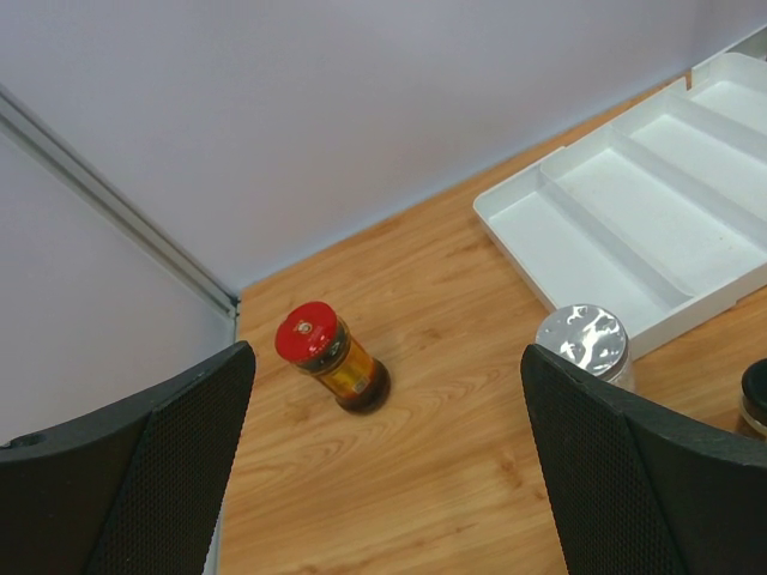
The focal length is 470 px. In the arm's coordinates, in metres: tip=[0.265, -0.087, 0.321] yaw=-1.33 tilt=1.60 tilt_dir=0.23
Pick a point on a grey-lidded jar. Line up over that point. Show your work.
Grey-lidded jar: at (584, 334)
Going straight down, the gripper lands at: (566, 563)
Offset right in the picture ≈ 0.062 m
Offset up in the picture ≈ 0.096 m
Picture right, in the arm's axes = (cos(yaw), sin(yaw)) = (cos(-1.33), sin(-1.33)) = (0.238, -0.971)
Picture up, in the arm's axes = (-sin(yaw), cos(yaw)) = (0.971, 0.238)
Move = offset right · picture right + offset up · picture up = 0.062 · (0.238, -0.971) + 0.096 · (0.971, 0.238) = (0.108, -0.037) m
Target = tip + move = (0.265, -0.087) + (0.108, -0.037) = (0.373, -0.124) m
Length of the move = √(0.108² + (-0.037)²) = 0.114 m
Lined up already (within 0.02 m)? 0.114 ≥ 0.02, so no
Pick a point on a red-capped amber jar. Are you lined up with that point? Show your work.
Red-capped amber jar: at (313, 340)
Going straight down, the gripper lands at: (566, 563)
Offset right in the picture ≈ -0.162 m
Offset up in the picture ≈ 0.171 m
Picture right, in the arm's axes = (cos(yaw), sin(yaw)) = (cos(-1.33), sin(-1.33)) = (0.238, -0.971)
Picture up, in the arm's axes = (-sin(yaw), cos(yaw)) = (0.971, 0.238)
Move = offset right · picture right + offset up · picture up = -0.162 · (0.238, -0.971) + 0.171 · (0.971, 0.238) = (0.127, 0.198) m
Target = tip + move = (0.265, -0.087) + (0.127, 0.198) = (0.392, 0.111) m
Length of the move = √(0.127² + 0.198²) = 0.235 m
Lined up (within 0.02 m)? 0.235 ≥ 0.02, so no
